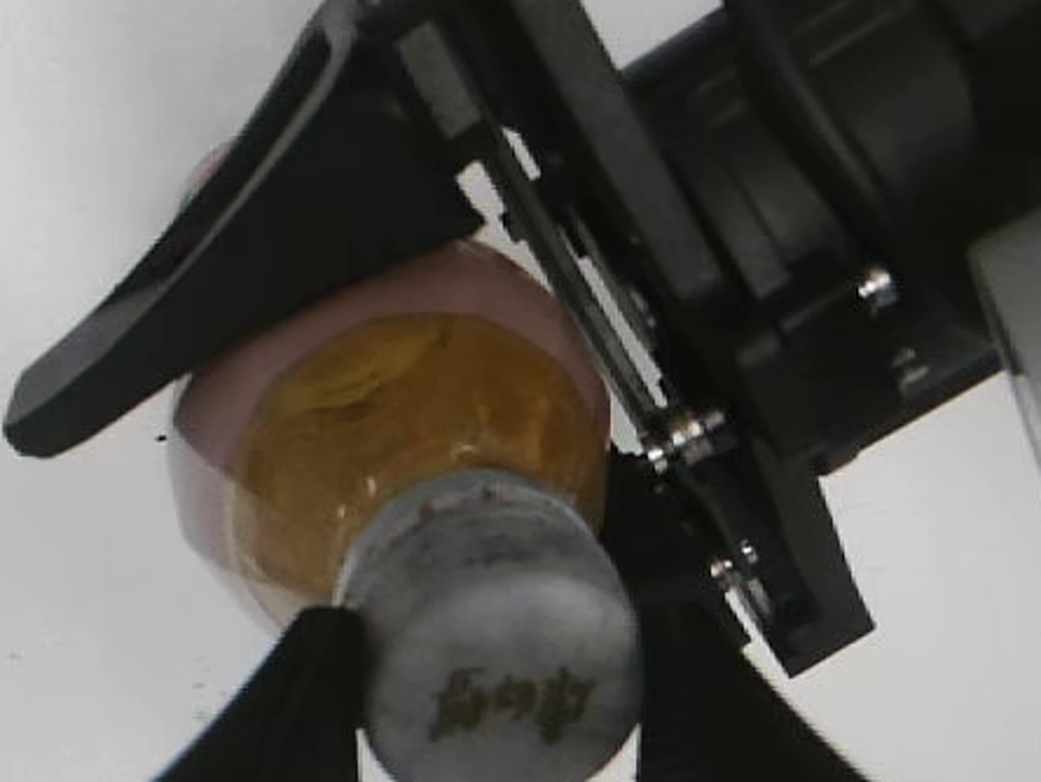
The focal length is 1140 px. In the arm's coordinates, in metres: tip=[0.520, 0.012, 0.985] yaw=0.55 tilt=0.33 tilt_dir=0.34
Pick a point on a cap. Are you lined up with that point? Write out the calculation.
Cap: pixel (492, 663)
Spot straight below the gripper: (504, 696)
Error right in the picture ≈ -0.004 m
Error up in the picture ≈ 0.012 m
Picture right, in the arm's axes = (cos(yaw), sin(yaw)) = (cos(0.55), sin(0.55)) = (0.853, 0.523)
Picture up, in the arm's axes = (-sin(yaw), cos(yaw)) = (-0.523, 0.853)
Move = error right × picture right + error up × picture up = -0.004 × (0.853, 0.523) + 0.012 × (-0.523, 0.853) = (-0.010, 0.008) m
New position = tip + move = (0.520, 0.012) + (-0.010, 0.008) = (0.510, 0.020) m
Distance to move = √((-0.010)² + 0.008²) = 0.013 m
Lined up (within 0.02 m)? 0.013 < 0.02, so yes
